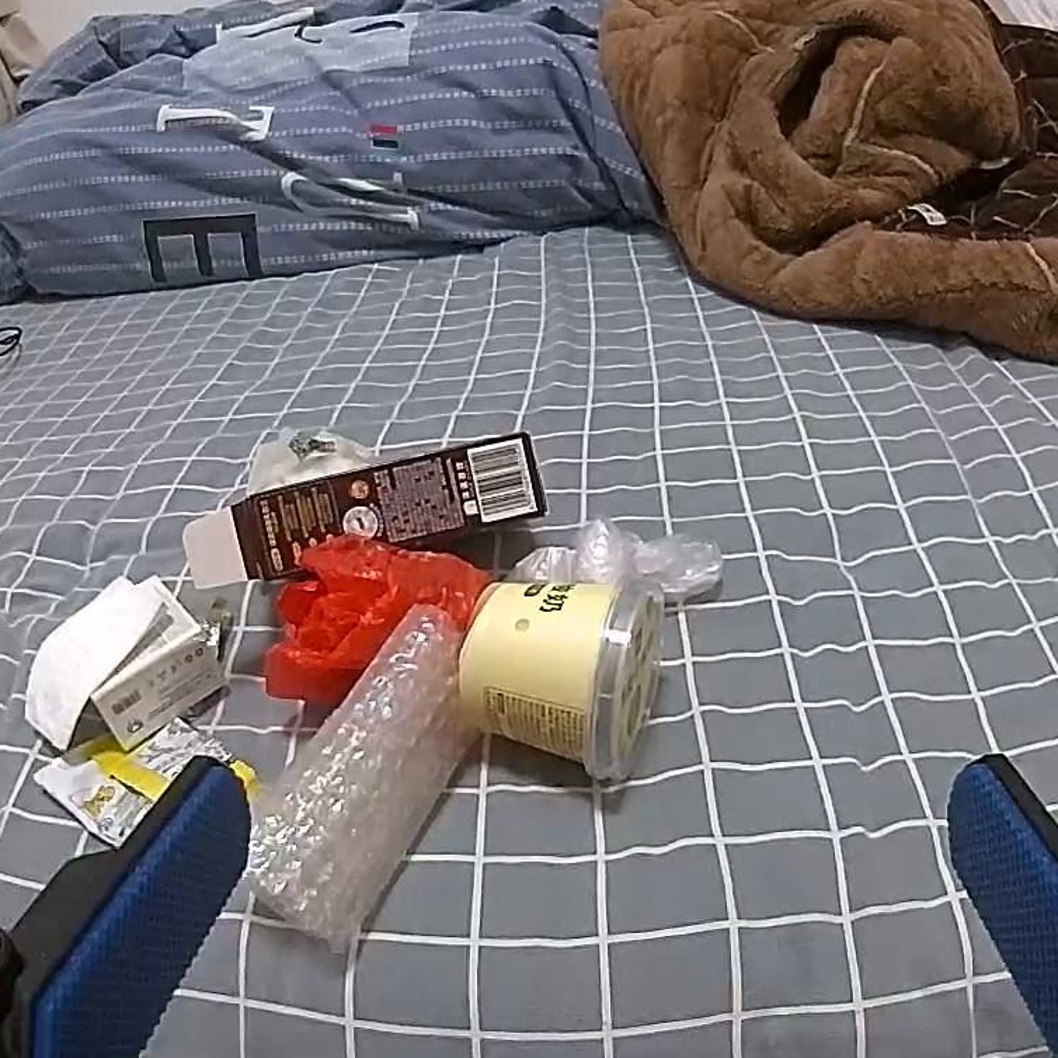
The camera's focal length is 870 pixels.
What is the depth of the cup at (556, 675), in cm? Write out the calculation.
True span ≈ 7.1 cm
Edges: (539, 751), (579, 582)
Span in pixels = √((579 − 539)² + (751 − 582)²) = 174 px
Distance from the camera = focal length × true span ÷ span in pixels = 870 × 7.1 ÷ 174 = 35.5 cm
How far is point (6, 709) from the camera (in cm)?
39.4
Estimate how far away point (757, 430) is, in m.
0.588
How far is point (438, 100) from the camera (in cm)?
88.0
